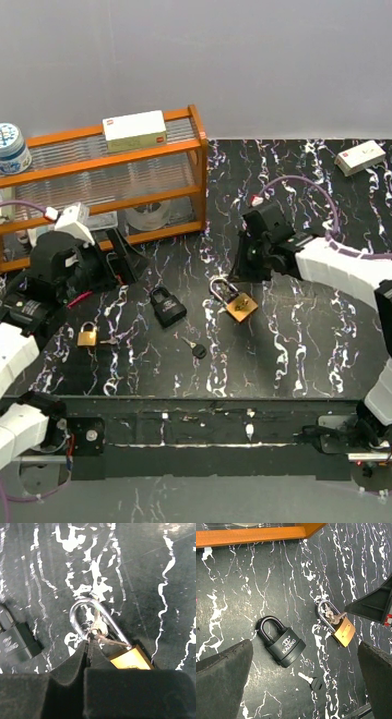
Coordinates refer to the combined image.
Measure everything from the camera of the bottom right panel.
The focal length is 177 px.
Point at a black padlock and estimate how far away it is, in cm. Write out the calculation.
Pixel: (282, 645)
Edges: (259, 620), (296, 657)
Apparent span = sqrt((296 - 259)^2 + (657 - 620)^2) = 52 px
Actual span: about 8.9 cm
Depth = focal length * actual span / apparent span = 177 * 8.9 / 52 = 30.3 cm
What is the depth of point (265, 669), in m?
0.302
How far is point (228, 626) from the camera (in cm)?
27.4
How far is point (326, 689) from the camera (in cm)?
37.4
